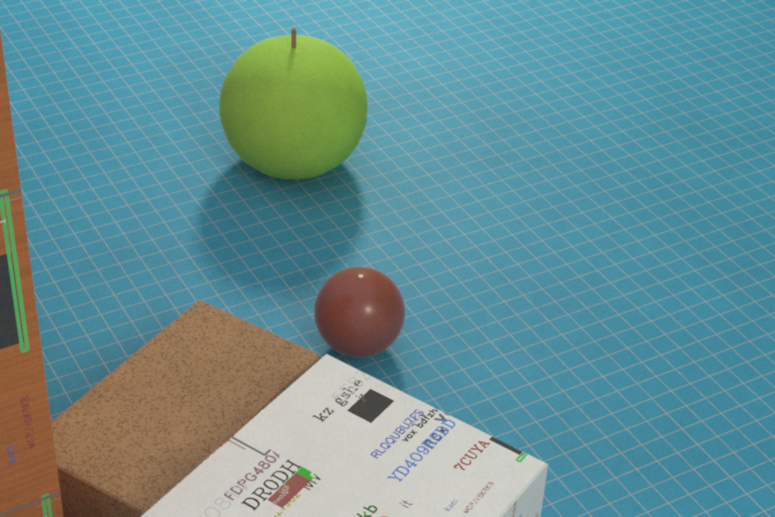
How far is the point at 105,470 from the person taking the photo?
1.863ft

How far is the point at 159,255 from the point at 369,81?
193 mm

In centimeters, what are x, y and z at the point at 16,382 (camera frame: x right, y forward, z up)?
(-11.6, 48.0, -3.9)

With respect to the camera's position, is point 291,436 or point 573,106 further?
point 573,106

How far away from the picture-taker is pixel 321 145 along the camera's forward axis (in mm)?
746

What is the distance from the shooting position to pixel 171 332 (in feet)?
2.072

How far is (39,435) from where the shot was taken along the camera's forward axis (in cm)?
49.8

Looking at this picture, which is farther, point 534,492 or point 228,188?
point 228,188

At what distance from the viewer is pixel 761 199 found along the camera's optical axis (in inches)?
30.91

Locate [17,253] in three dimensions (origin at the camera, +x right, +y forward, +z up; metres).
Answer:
(-0.110, 0.453, 0.002)

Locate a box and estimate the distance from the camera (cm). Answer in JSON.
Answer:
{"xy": [169, 410], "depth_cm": 59.5}

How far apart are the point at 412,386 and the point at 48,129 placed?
272mm

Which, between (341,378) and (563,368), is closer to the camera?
(341,378)

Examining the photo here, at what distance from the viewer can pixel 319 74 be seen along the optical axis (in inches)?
29.23

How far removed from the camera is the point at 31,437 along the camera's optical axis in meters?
0.496

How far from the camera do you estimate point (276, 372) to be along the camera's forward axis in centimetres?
61.4

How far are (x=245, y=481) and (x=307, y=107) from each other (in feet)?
0.842

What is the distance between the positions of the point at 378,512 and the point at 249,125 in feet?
0.909
